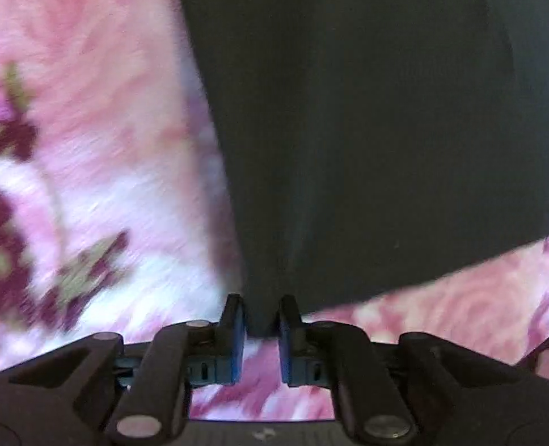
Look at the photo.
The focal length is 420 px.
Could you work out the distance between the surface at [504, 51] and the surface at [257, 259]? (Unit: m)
0.238 m

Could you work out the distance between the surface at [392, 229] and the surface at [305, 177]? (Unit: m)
0.057 m

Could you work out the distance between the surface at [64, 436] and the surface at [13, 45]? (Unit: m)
0.147 m

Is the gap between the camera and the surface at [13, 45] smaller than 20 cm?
yep

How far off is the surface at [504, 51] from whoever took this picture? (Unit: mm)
252 mm

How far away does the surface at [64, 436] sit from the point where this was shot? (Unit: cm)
5.5 cm

